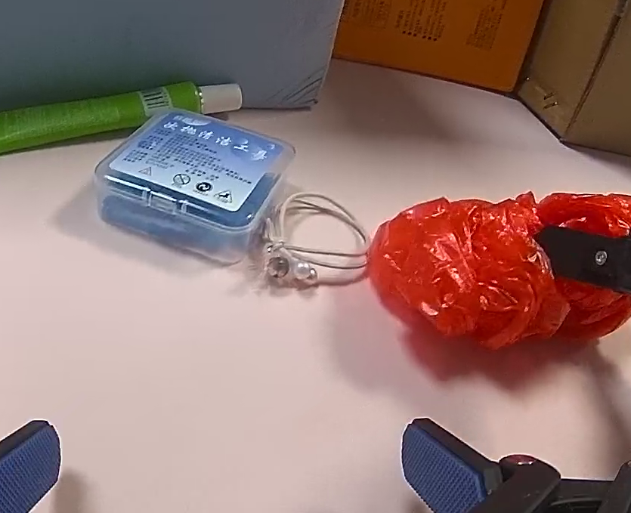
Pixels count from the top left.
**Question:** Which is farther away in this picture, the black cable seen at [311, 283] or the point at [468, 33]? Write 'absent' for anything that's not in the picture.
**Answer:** absent

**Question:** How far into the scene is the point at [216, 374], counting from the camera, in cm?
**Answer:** approximately 18.8 centimetres

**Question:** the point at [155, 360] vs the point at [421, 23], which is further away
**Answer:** the point at [421, 23]

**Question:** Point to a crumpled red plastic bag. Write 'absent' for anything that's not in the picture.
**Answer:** [467, 272]

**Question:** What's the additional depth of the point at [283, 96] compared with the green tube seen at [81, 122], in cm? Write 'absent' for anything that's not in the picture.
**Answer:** approximately 6.7 centimetres

